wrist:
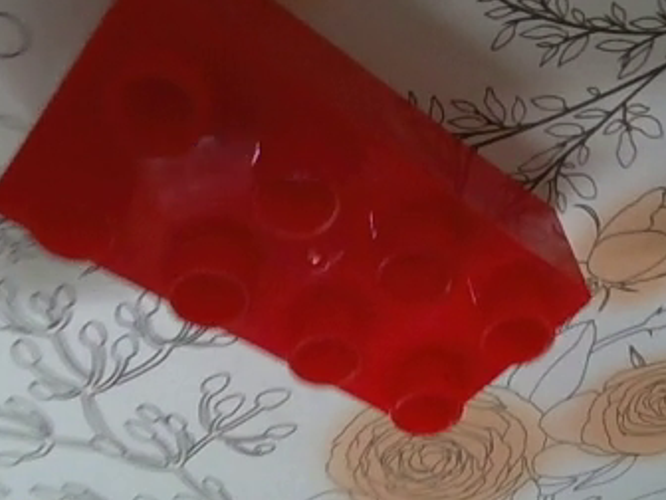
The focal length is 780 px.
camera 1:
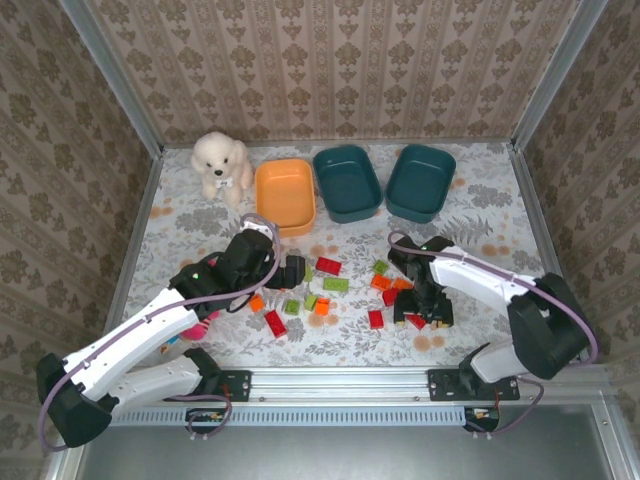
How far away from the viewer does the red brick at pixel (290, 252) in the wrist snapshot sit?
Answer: approximately 8.6 cm
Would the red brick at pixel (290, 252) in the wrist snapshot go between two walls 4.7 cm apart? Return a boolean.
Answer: true
